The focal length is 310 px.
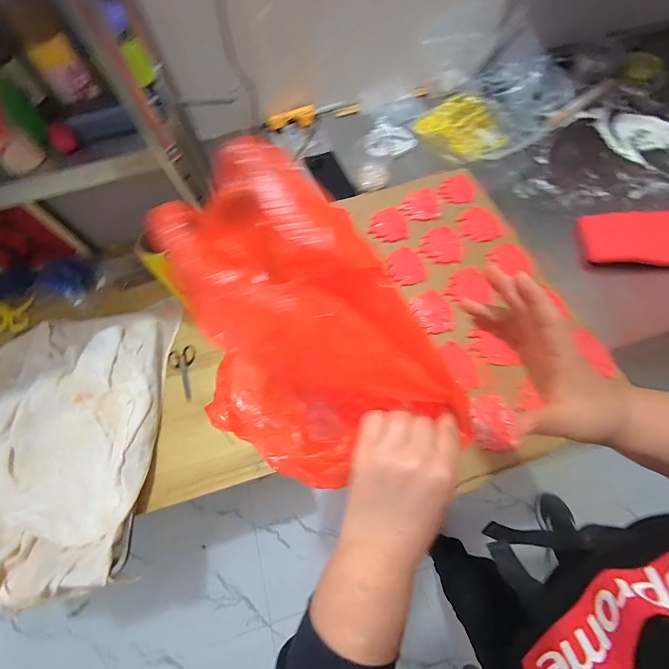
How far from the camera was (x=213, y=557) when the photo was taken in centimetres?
113.1

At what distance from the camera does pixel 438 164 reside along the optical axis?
791mm

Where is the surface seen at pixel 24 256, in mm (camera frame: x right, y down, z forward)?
(-939, -238, 947)

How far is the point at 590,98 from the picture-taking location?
0.818m

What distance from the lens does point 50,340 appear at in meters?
0.832

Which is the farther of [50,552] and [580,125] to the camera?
[580,125]

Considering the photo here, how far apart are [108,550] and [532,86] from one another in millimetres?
1384

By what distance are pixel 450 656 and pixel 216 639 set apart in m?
0.764

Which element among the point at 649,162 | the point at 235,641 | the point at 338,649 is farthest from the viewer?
the point at 235,641

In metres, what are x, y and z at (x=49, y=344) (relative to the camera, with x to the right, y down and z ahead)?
(-0.756, 0.027, 0.829)

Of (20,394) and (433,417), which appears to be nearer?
(433,417)

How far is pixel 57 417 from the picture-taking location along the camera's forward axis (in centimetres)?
75.9

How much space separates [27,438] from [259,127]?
948mm

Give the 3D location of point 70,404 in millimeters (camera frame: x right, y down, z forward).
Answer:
(-653, 172, 771)

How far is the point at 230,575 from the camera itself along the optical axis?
1.107m

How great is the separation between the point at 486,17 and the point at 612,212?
1.792 feet

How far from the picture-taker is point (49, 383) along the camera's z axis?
78.4 cm

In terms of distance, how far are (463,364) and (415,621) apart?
106.5cm

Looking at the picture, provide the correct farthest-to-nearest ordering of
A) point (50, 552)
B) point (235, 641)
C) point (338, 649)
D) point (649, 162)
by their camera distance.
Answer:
point (235, 641), point (649, 162), point (50, 552), point (338, 649)

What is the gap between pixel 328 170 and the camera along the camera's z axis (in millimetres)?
875

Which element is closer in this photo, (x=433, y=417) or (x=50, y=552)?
(x=433, y=417)

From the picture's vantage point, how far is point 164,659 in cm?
102.5

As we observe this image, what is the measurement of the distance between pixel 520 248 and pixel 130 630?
5.437 ft
